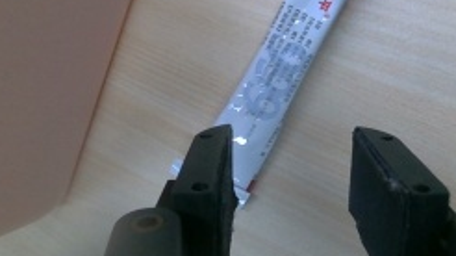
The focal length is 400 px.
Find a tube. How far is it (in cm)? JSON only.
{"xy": [291, 52], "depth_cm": 14.9}
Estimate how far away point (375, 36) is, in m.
0.16
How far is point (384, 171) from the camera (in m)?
0.08
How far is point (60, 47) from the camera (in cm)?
14.7
